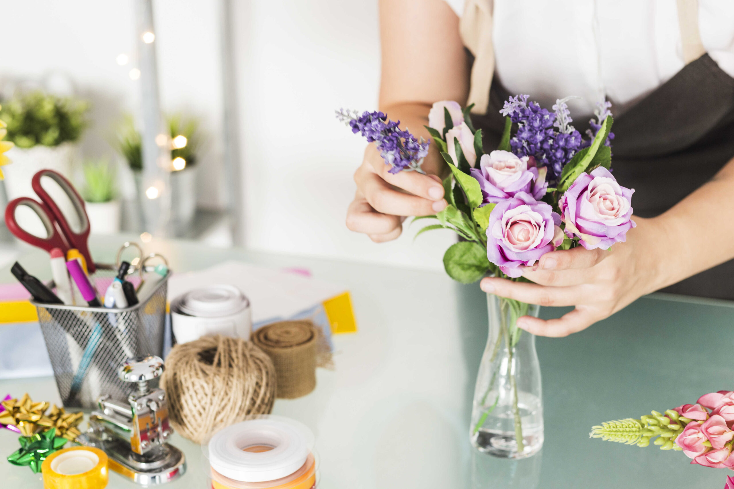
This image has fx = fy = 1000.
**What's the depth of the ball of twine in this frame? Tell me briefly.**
Roughly 85.9 cm.

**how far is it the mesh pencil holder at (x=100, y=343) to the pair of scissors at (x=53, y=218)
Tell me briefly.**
About 14.9 cm apart.

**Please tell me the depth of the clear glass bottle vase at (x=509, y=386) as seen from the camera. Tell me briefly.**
85.6 cm from the camera.

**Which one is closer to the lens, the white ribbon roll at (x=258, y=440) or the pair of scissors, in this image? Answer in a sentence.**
The white ribbon roll is nearer the lens.

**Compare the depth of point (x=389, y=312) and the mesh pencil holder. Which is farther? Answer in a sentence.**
It's point (x=389, y=312).

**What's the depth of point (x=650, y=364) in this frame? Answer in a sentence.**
I'd estimate 102.6 cm.

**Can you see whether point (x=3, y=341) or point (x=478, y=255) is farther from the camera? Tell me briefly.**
point (x=3, y=341)

